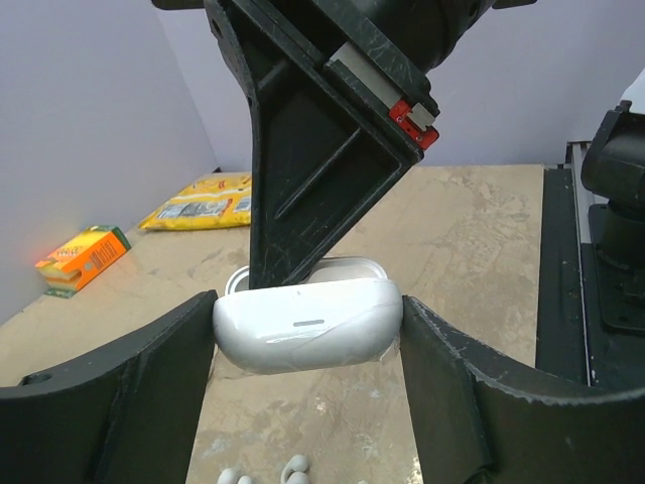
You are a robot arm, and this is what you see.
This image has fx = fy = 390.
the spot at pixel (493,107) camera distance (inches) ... 24.6
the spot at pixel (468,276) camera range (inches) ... 17.1
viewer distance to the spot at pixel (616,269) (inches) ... 14.8
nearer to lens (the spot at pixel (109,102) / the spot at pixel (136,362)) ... spot at pixel (136,362)
